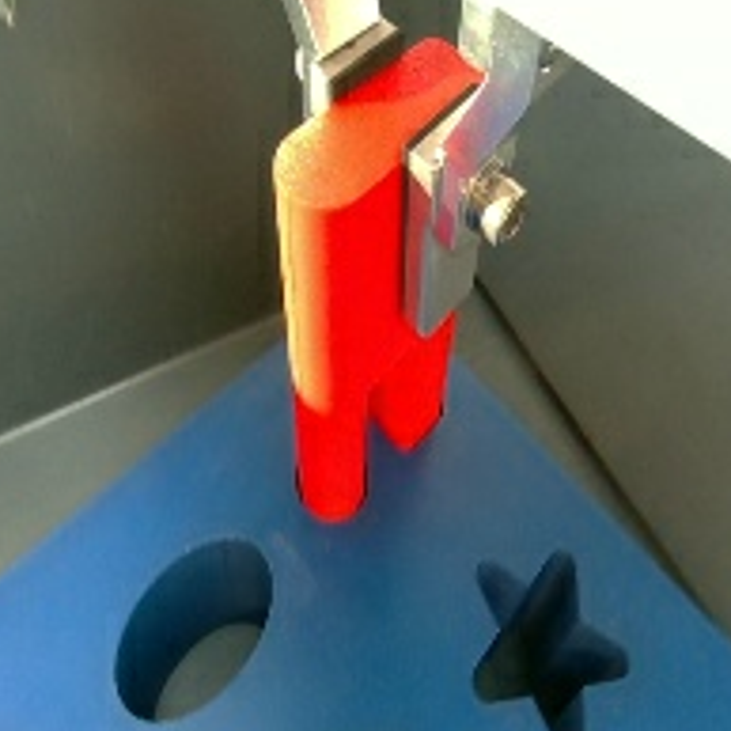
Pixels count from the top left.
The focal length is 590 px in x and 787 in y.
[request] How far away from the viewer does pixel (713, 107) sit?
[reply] Looks like 2.4 in.
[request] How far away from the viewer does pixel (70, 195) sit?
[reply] Looks like 8.5 in.
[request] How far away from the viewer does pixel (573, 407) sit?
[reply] Looks like 10.4 in.
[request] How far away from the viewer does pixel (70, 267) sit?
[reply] Looks like 8.9 in.
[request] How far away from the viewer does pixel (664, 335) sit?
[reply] Looks like 9.6 in.
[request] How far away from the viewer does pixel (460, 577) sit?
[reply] Looks like 6.8 in.
